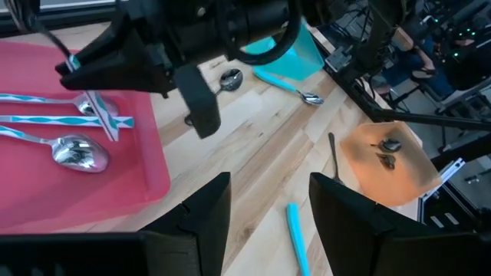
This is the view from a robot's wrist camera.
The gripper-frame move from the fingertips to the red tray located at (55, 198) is 0.209 m to the left, 0.087 m down and 0.120 m forward.
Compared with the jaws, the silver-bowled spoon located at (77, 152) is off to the left.
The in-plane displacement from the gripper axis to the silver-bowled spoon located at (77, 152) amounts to 0.199 m to the left and 0.051 m down.
